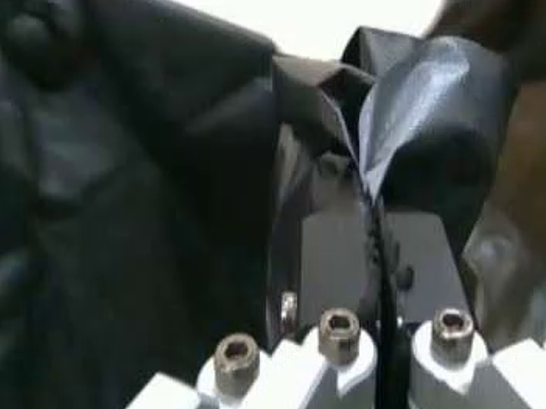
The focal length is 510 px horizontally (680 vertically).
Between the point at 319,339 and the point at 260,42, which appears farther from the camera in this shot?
the point at 260,42

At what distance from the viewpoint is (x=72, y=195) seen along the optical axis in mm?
337

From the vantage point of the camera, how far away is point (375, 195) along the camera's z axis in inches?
4.84

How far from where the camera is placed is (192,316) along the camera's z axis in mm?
377

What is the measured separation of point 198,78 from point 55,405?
190 mm

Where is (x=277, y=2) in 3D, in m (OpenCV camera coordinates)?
(0.006, -0.156, 0.519)

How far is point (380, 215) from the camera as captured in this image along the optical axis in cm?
11.8

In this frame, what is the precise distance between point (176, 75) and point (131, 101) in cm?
3.5

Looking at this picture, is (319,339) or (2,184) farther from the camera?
(2,184)

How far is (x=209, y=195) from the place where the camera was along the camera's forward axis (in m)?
0.39

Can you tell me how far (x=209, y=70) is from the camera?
1.256 ft

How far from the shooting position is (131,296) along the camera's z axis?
0.35 metres

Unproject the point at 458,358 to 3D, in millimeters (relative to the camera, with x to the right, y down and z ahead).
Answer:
(32, 20, 85)

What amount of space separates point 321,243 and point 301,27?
44.7 cm

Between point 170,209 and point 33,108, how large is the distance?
0.10 metres

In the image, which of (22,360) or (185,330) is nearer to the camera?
(22,360)

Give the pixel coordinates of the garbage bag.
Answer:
(423, 120)

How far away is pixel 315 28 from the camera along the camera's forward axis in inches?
21.41
